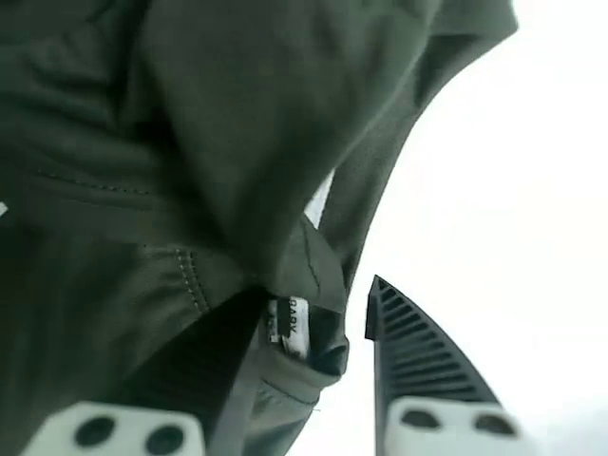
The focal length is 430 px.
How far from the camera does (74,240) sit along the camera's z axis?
122 millimetres

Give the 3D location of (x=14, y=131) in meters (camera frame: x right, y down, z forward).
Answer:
(-0.075, -0.024, 0.108)

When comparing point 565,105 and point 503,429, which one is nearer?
point 503,429

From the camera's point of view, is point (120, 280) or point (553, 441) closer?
point (120, 280)

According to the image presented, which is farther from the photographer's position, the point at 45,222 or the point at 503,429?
the point at 45,222

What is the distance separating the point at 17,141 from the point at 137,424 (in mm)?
80

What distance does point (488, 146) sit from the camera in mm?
126

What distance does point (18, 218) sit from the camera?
120 mm

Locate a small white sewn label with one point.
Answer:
(298, 329)

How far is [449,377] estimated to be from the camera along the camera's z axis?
0.284ft

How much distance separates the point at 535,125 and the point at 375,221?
0.175 feet

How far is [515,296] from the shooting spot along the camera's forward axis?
0.464 ft

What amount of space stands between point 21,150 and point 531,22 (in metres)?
0.139

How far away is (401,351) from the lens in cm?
9.5

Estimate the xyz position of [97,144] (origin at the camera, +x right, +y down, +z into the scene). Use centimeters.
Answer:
(-5.6, -2.2, 11.1)

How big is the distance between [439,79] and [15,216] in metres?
0.123

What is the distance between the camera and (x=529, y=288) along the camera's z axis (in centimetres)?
14.1

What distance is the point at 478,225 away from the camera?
13.4 centimetres
